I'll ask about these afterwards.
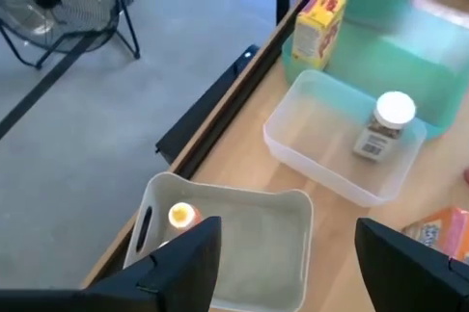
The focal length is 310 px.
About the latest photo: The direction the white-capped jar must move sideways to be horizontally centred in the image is left.
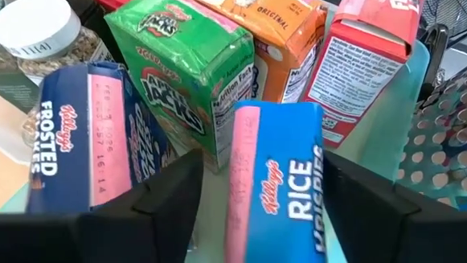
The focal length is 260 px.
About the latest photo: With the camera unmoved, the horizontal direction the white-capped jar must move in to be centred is right.
